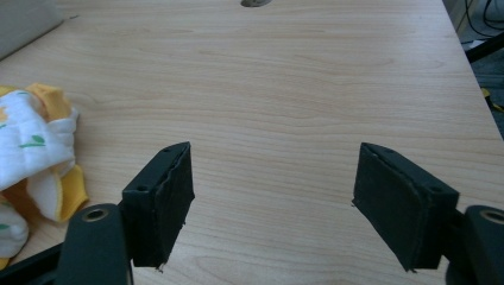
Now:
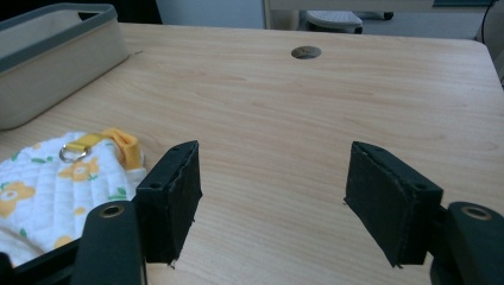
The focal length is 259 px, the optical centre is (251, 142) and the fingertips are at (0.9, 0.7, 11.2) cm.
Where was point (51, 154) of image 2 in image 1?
out of view
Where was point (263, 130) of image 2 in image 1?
[211, 74]
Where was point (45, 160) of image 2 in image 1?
out of view
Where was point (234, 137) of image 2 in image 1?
[180, 84]
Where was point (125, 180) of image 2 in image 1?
[42, 127]
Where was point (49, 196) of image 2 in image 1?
out of view
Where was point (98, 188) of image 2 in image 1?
[5, 136]
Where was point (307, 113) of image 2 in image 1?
[258, 55]
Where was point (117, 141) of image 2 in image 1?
[35, 93]
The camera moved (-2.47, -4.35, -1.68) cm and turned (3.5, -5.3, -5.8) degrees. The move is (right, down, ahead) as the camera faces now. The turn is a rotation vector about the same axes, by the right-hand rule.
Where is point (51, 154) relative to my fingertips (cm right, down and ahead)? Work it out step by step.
In image 1: out of view, so can't triangulate
Depth ≈ 22.1 cm
Right of the camera ≈ -17.2 cm
Down from the camera ≈ 1.1 cm
From the fingertips = (right, down, depth) - fingertips = (-17.2, 1.1, 22.1) - (0.9, 0.7, 11.2) = (-18.1, 0.4, 10.9) cm
Is that point where the fingertips would close? no
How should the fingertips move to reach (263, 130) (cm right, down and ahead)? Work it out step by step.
In image 1: (211, 74)
Lens distortion: small
Corrected for the turn = (211, 74) rotated by (-3.5, 5.3, 5.8) degrees = (242, 89)
Parallax in y = 89 - 130 = -41 px
Pixels from centre = 89 - 142 = -53 px
Depth = (focal length × move down - pixels from centre × move ahead) / parallax = (259 × (-4.35) - (-53) × (-1.68)) / (-41) = (-1126.65 - 89.04) / (-41) = -1215.69 / (-41) = 29.7 cm
Right of the camera = (x - centre x) × depth / focal length = (263 - 251) × 29.7 / 259 = 1.4 cm
Down from the camera = (y - centre y) × depth / focal length = (130 - 142) × 29.7 / 259 = -1.4 cm
From the fingertips = (right, down, depth) - fingertips = (1.4, -1.4, 29.7) - (0.9, 0.7, 11.2) = (0.5, -2.1, 18.5) cm
Is that point where the fingertips would close? no
